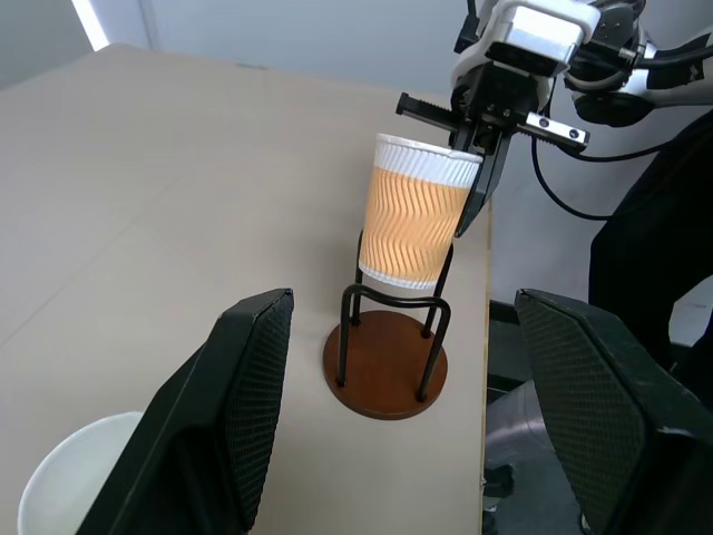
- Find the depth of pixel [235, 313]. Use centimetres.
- 8 cm
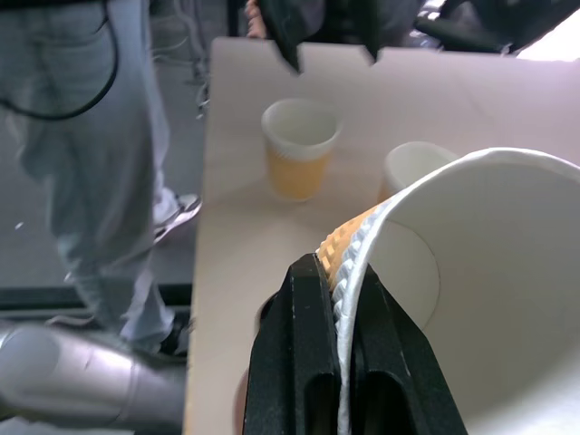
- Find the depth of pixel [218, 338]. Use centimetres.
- 29 cm
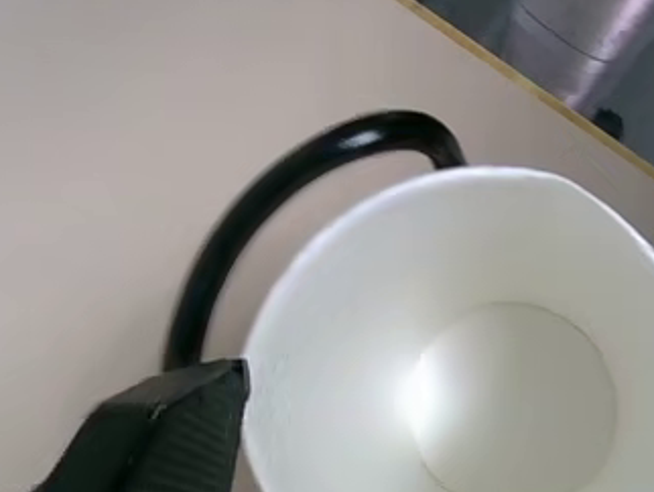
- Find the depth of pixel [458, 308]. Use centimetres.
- 18 cm
